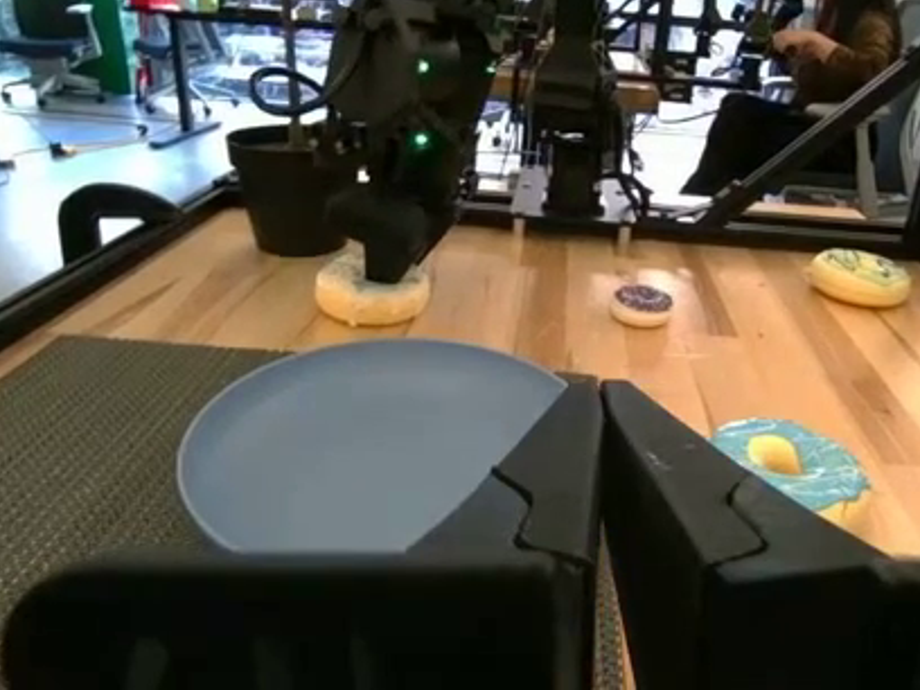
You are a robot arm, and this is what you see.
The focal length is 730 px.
Test item: indicate whether the tiny cream donut at (364, 303) is located left or right of the gripper. Reply in plain English.
Answer:
Left, as far as I can tell.
Estimate how far from the lens the tiny cream donut at (364, 303) is. Answer in inches. Reply in plain English.
Answer:
Maybe 20.5 inches.
What's the forward offset of the tiny green donut at (830, 488) from the fingertips along the tool axis, in inches? Reply in plain English.
Answer:
Something like 7.5 inches.
Is the tiny green donut at (830, 488) located at the right of the gripper, in this picture? (Y/N)
Answer:
Y.
Based on the hand-eye camera, up or down to aim at the tiny green donut at (830, 488)? Reply in plain English.
Answer:
Needs to go down.
